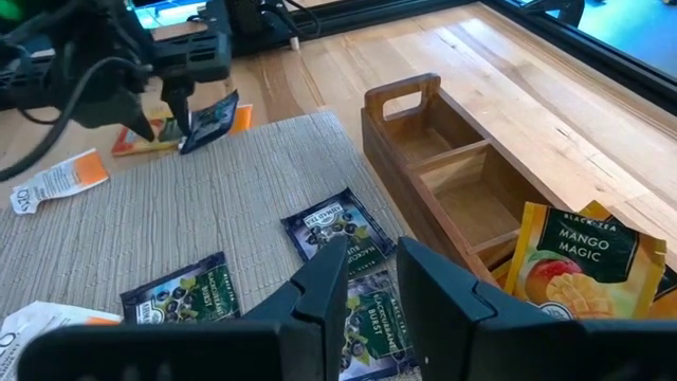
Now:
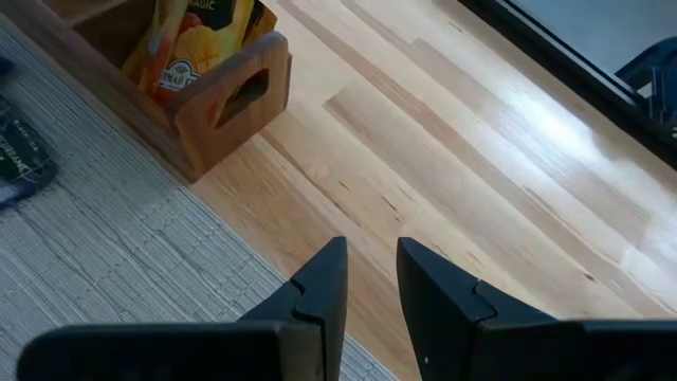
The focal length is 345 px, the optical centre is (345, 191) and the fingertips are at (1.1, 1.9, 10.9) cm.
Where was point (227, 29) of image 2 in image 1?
[620, 285]
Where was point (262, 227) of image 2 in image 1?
out of view
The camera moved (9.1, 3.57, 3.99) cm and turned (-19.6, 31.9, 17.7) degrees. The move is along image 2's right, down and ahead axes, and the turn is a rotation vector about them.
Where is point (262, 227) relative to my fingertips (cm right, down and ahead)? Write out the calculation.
In image 1: out of view, so can't triangulate
Depth by eye ≈ 19.6 cm
Right of the camera = (x − centre x) × depth / focal length = (262 − 345) × 19.6 / 345 = -4.7 cm
Down from the camera = (y − centre y) × depth / focal length = (227 − 191) × 19.6 / 345 = 2.0 cm
From the fingertips = (right, down, depth) − fingertips = (-4.7, 2.0, 19.6) − (1.1, 1.9, 10.9) = (-5.8, 0.1, 8.7) cm
Between the fingers? no
